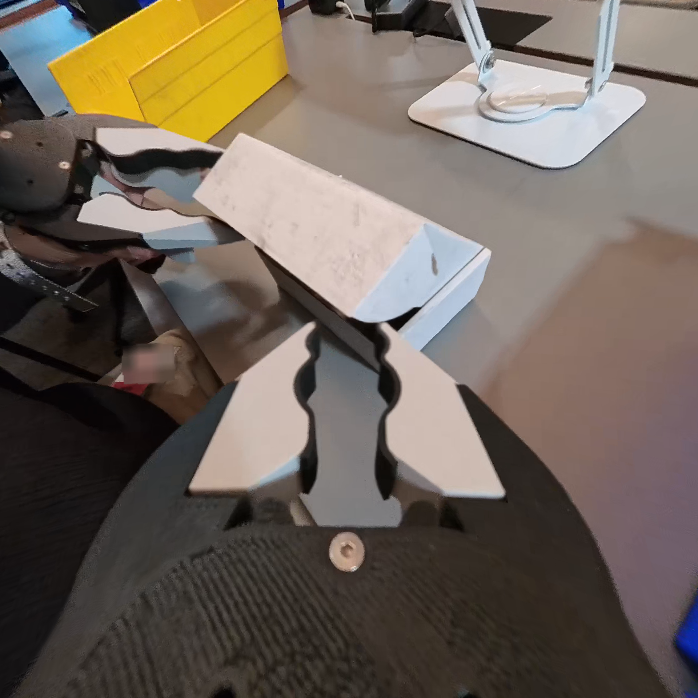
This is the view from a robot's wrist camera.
> How much extra depth does the yellow bin at [181, 68] have over point [296, 199]? (in inches) Number only.
8.9
> Hey, which is nearer the camera, point [346, 412] or the white document stand at [529, 109]?
point [346, 412]
> What's the distance to point [60, 192] from the camera position? (in inches) Number only.
7.4
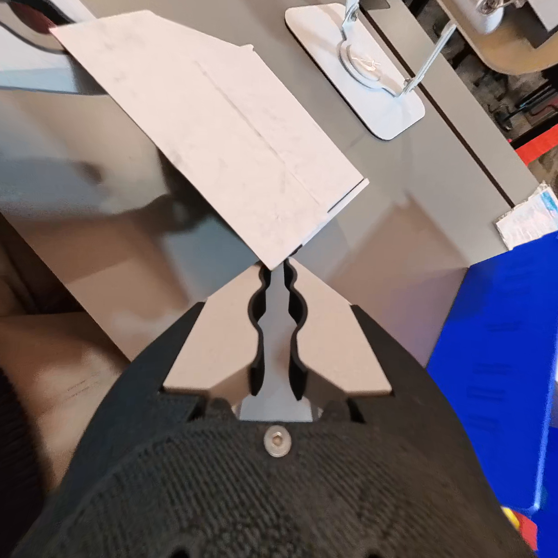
> How much extra depth does point [403, 107] have over point [482, 311]? (in inches) Number only.
4.9
> Hey, which is nearer the camera, point [544, 197] or the blue bin at [498, 362]?
blue bin at [498, 362]
> What's the distance to point [281, 1] from the camera position? (in inches) Number only.
12.9
